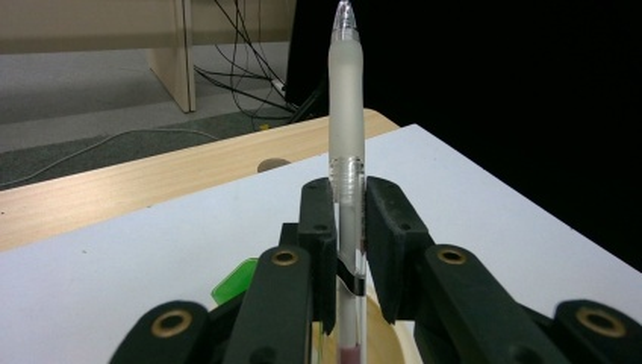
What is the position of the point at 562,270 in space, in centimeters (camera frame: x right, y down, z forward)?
(25.2, 9.3, 33.7)

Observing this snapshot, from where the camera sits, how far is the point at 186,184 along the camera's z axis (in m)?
0.359

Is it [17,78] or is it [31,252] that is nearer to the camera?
[31,252]

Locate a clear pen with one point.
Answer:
(347,152)

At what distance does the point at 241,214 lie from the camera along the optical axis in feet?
1.030

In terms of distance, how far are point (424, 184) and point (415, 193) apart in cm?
2.7

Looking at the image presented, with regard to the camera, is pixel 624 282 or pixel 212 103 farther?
pixel 212 103

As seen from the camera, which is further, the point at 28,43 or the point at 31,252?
the point at 28,43

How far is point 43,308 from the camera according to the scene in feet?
0.715

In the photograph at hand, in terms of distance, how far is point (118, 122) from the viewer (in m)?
1.516

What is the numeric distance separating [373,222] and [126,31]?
5.157 ft

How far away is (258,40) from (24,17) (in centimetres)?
86.1

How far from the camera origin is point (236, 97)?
1888 millimetres

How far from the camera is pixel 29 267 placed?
0.237 meters

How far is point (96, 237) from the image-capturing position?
266 mm

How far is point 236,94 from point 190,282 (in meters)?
1.795

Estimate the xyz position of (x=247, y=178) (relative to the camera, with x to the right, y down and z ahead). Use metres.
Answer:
(-0.077, -0.003, 0.354)

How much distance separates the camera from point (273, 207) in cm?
32.9
